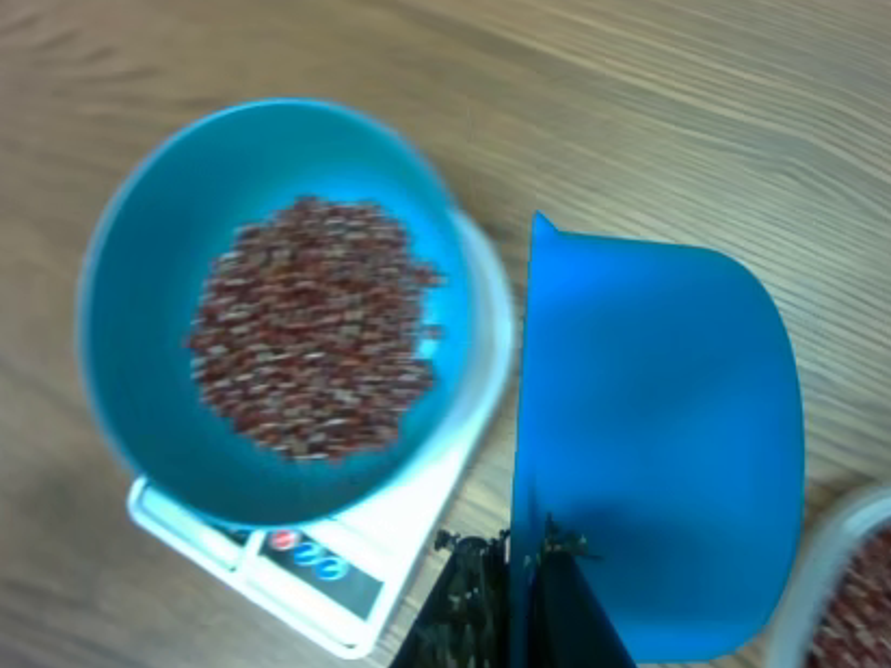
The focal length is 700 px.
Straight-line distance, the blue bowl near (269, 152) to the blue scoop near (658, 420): 259 millimetres.
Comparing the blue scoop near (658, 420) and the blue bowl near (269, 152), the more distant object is the blue bowl.
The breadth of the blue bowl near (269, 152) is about 159 millimetres.
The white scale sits 343 millimetres from the camera.
